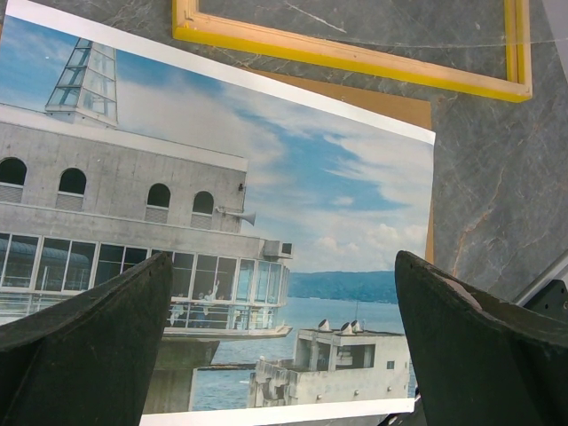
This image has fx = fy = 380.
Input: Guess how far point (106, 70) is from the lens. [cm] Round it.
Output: About 28 cm.
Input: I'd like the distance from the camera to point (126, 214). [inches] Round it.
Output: About 11 in.
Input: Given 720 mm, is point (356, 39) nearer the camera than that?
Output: Yes.
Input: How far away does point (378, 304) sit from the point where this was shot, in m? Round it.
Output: About 0.38 m.
